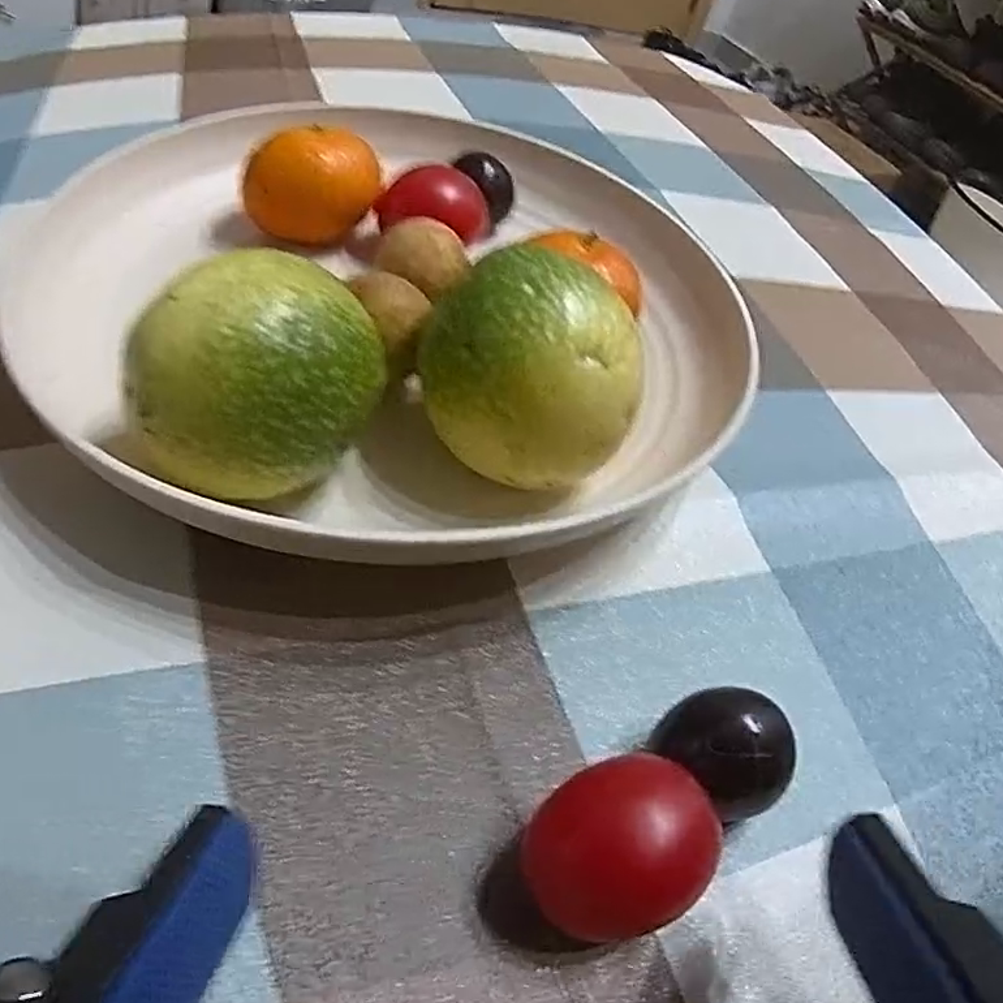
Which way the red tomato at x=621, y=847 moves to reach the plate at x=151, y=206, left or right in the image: left.
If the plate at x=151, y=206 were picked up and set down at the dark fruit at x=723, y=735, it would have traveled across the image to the right.
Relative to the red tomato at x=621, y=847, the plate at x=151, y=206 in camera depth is farther.
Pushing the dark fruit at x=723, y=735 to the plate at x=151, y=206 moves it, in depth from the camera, farther
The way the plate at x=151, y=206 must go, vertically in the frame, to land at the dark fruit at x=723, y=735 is down.
